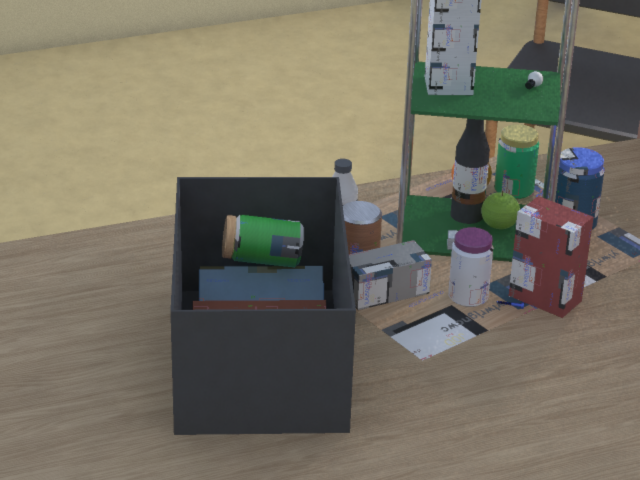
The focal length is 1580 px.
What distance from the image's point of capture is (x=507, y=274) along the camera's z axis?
8.919ft

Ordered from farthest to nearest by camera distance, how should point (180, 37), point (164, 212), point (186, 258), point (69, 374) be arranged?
point (180, 37) → point (164, 212) → point (186, 258) → point (69, 374)

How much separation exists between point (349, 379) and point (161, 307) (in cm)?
44.9

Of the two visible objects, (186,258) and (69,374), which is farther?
(186,258)

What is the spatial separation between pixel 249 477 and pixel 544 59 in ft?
6.471

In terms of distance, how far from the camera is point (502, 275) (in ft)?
8.909

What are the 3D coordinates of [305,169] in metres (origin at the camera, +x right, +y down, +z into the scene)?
(-0.040, -0.195, 4.364)

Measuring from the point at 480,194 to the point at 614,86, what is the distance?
1120mm

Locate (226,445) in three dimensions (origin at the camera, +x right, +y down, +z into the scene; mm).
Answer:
(-137, 300, 2308)

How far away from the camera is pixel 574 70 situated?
3884 millimetres

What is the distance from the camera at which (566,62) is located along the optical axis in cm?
253.9

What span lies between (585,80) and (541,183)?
92.0 centimetres

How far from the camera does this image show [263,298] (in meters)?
2.523

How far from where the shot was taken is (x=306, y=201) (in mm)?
2562

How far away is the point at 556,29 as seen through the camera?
521.0 cm

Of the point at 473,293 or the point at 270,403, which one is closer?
the point at 270,403

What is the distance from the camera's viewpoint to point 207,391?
2286 millimetres
